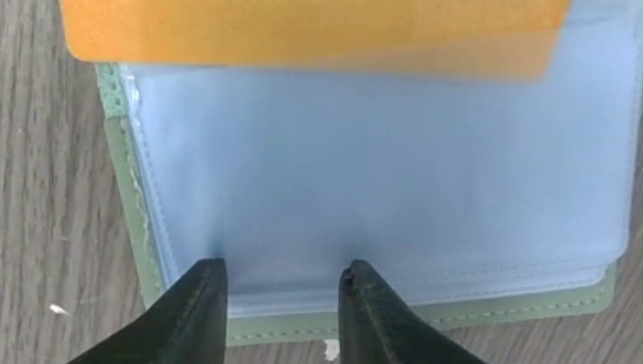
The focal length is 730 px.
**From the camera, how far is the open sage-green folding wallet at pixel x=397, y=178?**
5.6 inches

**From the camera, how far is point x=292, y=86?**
5.2 inches

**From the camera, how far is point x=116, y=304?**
6.2 inches

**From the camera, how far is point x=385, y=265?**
6.0 inches

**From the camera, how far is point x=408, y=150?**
5.5 inches

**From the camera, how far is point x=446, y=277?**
6.0 inches

